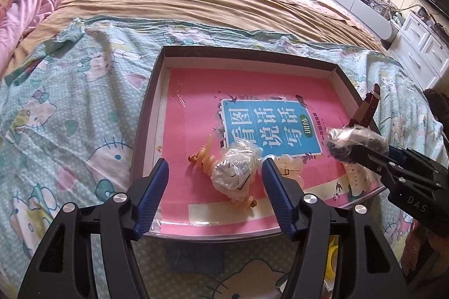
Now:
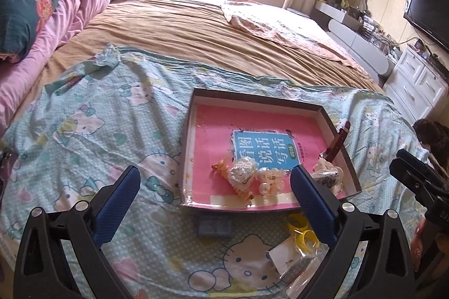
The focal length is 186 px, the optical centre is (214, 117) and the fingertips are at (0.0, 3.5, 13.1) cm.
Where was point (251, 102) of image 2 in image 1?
[245, 60]
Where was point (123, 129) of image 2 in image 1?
[74, 114]
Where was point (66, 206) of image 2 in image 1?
[17, 222]
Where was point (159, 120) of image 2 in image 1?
[117, 95]
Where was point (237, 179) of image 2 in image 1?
[228, 184]
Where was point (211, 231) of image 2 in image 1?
[190, 267]
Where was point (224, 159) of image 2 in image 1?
[206, 146]
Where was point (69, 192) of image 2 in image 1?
[18, 205]
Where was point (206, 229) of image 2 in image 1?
[182, 265]
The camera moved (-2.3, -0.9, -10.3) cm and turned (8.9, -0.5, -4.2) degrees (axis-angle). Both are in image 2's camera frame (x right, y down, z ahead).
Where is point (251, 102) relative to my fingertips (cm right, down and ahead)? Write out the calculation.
Same point in image 1: (245, 60)
Lens distortion: small
Without the rotation = (245, 60) rotated by (-8.9, 0.5, 4.2) degrees = (249, 93)
Parallax in y = 93 − 102 = -9 px, too small to triangulate
Estimated depth ≈ 37.7 cm
Right of the camera ≈ 7.7 cm
Down from the camera ≈ -3.0 cm
Offset = (right, down, depth) − fingertips = (7.7, -3.0, 37.7) − (0.0, 3.5, 13.1) = (7.7, -6.5, 24.6) cm
Between the fingers? no
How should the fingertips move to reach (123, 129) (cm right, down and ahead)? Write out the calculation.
Same point in image 1: (74, 114)
Lens distortion: too large to triangulate
Estimated depth ≈ 30.0 cm
Right of the camera ≈ -16.1 cm
Down from the camera ≈ 2.2 cm
Offset = (right, down, depth) − fingertips = (-16.1, 2.2, 30.0) − (0.0, 3.5, 13.1) = (-16.1, -1.3, 16.9) cm
Between the fingers? no
